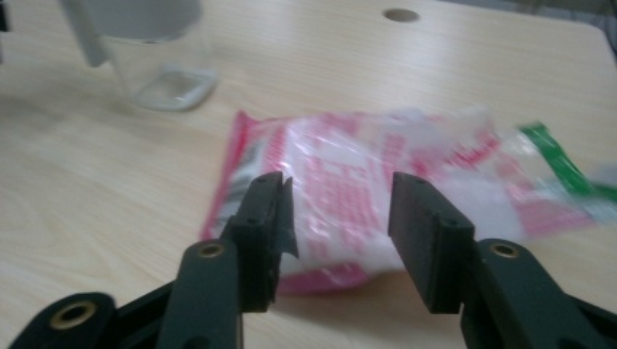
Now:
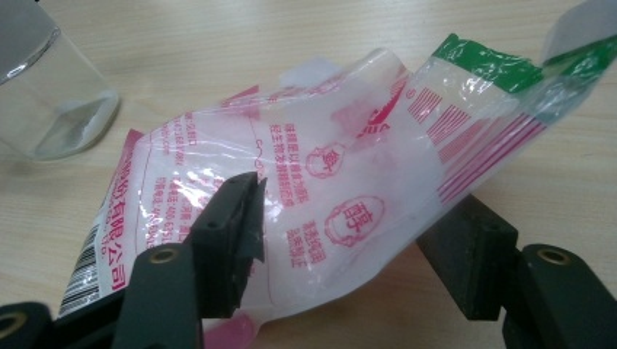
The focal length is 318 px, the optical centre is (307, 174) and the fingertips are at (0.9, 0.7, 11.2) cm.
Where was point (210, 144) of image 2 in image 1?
[340, 138]
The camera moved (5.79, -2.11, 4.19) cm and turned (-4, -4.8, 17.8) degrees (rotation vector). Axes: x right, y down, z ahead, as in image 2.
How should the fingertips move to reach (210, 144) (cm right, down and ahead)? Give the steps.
In image 1: (340, 138)
Lens distortion: small
Corrected for the turn = (340, 138) rotated by (4, 4.8, -17.8) degrees = (351, 102)
Shift in x = 351 − 210 = 141 px
Pixels from centre = 351 − 307 = 44 px
Depth = (focal length × move right − pixels from centre × move ahead) / shift = (318 × 5.79 − 44 × 4.19) / 141 = (1841.22 − 184.36) / 141 = 1656.86 / 141 = 11.8 cm
Right of the camera = (x − centre x) × depth / focal length = (210 − 307) × 11.8 / 318 = -3.6 cm
Down from the camera = (y − centre y) × depth / focal length = (144 − 174) × 11.8 / 318 = -1.1 cm
Offset = (right, down, depth) − fingertips = (-3.6, -1.1, 11.8) − (0.9, 0.7, 11.2) = (-4.5, -1.8, 0.6) cm
Would the fingertips close on that exact spot? maybe
